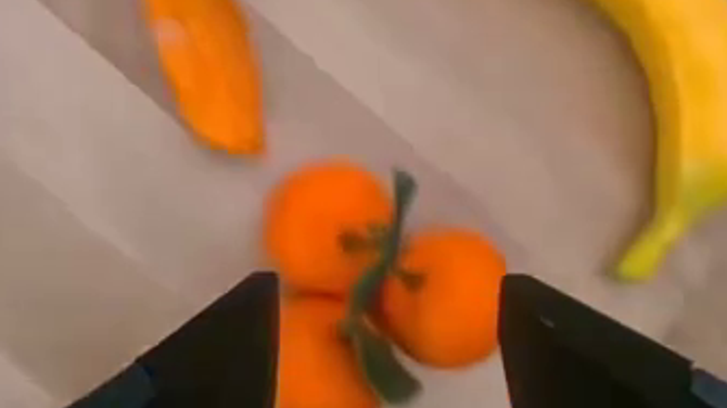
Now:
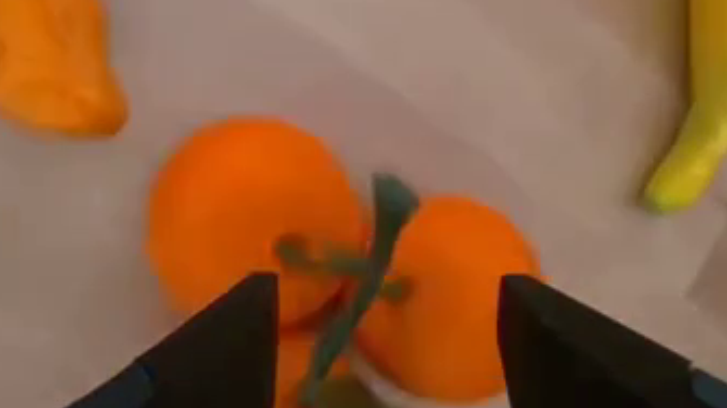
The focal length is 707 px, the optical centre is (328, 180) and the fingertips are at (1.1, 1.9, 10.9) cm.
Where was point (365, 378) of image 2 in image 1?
[382, 339]
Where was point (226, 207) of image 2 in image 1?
[318, 212]
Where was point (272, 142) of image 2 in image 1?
[350, 174]
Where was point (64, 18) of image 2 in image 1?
[242, 89]
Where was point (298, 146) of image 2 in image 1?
[369, 185]
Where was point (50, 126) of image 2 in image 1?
[225, 146]
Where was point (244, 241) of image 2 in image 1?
[321, 234]
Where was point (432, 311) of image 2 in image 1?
[438, 297]
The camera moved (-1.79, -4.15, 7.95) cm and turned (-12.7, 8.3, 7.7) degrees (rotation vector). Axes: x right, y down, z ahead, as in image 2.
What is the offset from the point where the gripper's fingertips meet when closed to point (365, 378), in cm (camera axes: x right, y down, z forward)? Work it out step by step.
Match in image 1: (382, 339)
Lens distortion: small
With the camera's turn undone = (382, 339) rotated by (12.7, -8.3, -7.7) degrees = (289, 178)
Disparity in y = 178 - 378 = -200 px
Pixels from centre = 178 - 180 = -2 px
Depth = (focal length × move down - pixels from centre × move ahead) / disparity = (707 × (-4.15) - (-2) × 7.95) / (-200) = (-2934.05 - (-15.9)) / (-200) = -2918.15 / (-200) = 14.6 cm
Right of the camera = (x - centre x) × depth / focal length = (365 - 328) × 14.6 / 707 = 0.8 cm
Down from the camera = (y - centre y) × depth / focal length = (378 - 180) × 14.6 / 707 = 4.1 cm
From the fingertips = (right, down, depth) - fingertips = (0.8, 4.1, 14.6) - (1.1, 1.9, 10.9) = (-0.3, 2.2, 3.7) cm
Between the fingers? no
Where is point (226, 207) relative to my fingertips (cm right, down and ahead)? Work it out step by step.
Match in image 1: (318, 212)
Lens distortion: small
With the camera's turn undone = (318, 212) rotated by (12.7, -8.3, -7.7) degrees = (207, 62)
Disparity in y = 62 - 207 = -145 px
Pixels from centre = 62 - 180 = -118 px
Depth = (focal length × move down - pixels from centre × move ahead) / disparity = (707 × (-4.15) - (-118) × 7.95) / (-145) = (-2934.05 - (-938.1)) / (-145) = -1995.95 / (-145) = 13.8 cm
Right of the camera = (x - centre x) × depth / focal length = (226 - 328) × 13.8 / 707 = -2.0 cm
Down from the camera = (y - centre y) × depth / focal length = (207 - 180) × 13.8 / 707 = 0.5 cm
From the fingertips = (right, down, depth) - fingertips = (-2.0, 0.5, 13.8) - (1.1, 1.9, 10.9) = (-3.1, -1.4, 2.9) cm
Between the fingers? no
